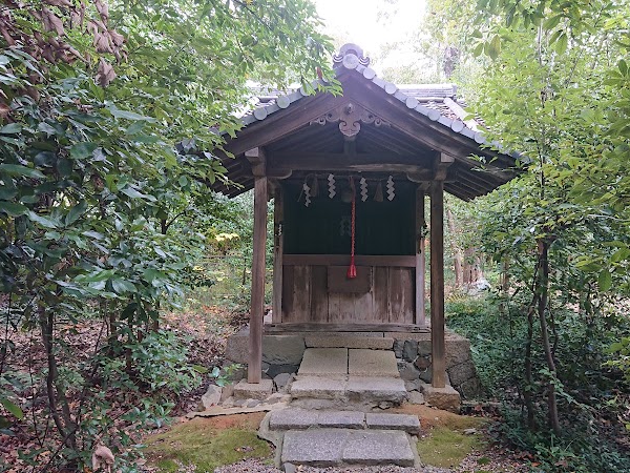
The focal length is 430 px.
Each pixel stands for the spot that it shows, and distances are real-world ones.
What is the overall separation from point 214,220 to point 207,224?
24cm

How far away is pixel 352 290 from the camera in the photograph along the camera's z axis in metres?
6.89

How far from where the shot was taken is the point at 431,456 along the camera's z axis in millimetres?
4170

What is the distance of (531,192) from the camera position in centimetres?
375

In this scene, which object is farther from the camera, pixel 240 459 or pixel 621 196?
pixel 240 459

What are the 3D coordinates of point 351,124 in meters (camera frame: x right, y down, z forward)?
(0.43, -1.30, 5.01)

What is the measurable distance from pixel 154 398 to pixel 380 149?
13.8 ft

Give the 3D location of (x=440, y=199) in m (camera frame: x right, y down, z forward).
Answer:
(1.66, -0.49, 5.57)

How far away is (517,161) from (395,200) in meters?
3.20

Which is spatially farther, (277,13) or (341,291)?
(341,291)

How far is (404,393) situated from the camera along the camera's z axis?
5.10 metres

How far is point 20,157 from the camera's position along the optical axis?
1435 millimetres

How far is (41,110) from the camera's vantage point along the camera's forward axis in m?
1.50

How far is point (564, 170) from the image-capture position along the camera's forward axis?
8.46ft

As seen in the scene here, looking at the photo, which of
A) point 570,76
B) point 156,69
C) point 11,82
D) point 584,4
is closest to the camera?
point 11,82

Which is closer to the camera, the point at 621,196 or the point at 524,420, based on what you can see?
the point at 621,196

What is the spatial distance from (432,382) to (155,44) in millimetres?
4768

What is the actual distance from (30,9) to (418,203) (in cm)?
599

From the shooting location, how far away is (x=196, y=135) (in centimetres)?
325

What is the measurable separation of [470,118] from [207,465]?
4135 millimetres

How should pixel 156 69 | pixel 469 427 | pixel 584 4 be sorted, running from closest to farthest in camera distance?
pixel 584 4, pixel 156 69, pixel 469 427

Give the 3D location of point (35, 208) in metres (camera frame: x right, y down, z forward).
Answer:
(-1.08, -0.11, 1.77)

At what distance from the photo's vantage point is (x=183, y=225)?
482 centimetres
